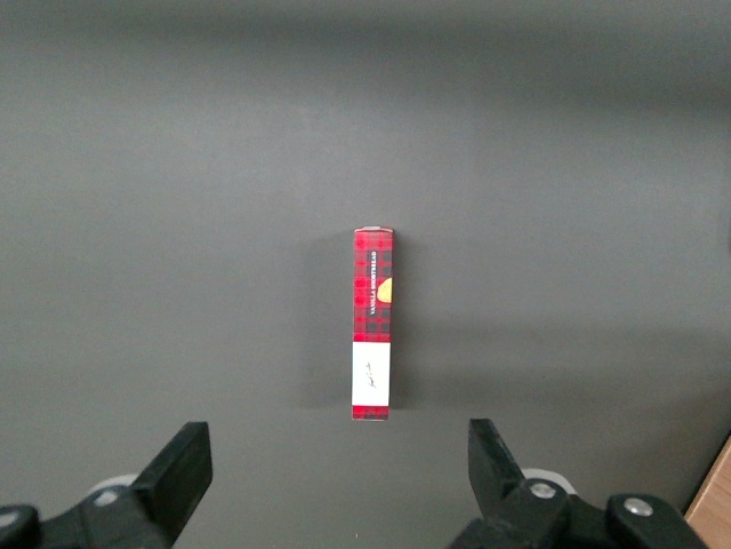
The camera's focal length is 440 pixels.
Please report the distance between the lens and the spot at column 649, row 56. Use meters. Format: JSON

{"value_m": 0.511}

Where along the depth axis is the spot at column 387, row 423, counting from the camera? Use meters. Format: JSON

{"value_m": 0.600}

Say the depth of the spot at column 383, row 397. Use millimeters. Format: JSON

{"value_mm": 516}

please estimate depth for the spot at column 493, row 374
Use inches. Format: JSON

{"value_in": 22.9}

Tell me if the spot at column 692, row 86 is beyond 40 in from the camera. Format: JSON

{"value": false}

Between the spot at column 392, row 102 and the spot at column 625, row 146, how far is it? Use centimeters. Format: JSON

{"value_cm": 28.6}

